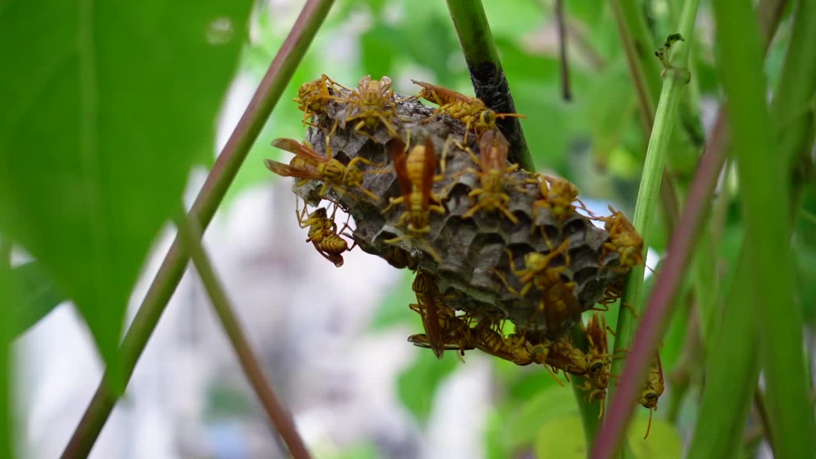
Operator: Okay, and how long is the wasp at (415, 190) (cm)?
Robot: 2.0 centimeters
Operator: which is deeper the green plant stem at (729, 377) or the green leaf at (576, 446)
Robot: The green leaf
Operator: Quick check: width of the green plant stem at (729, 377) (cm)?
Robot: 0.9 centimeters
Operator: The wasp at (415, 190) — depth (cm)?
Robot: 17.8 centimeters
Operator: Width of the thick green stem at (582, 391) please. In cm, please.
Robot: 0.6 centimeters
